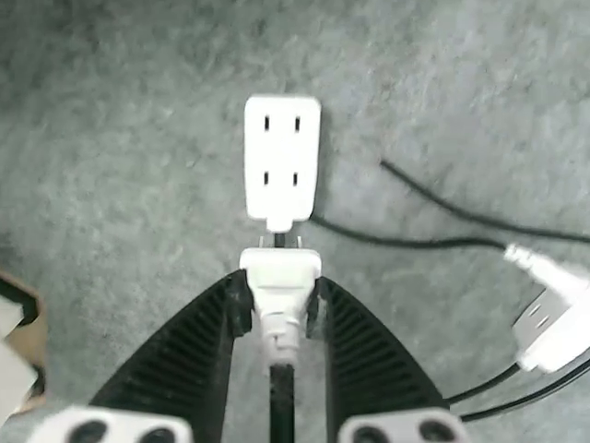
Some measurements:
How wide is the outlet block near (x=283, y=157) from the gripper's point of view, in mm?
29 mm.
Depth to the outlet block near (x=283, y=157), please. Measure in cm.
16 cm.
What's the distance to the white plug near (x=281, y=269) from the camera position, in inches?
5 in.
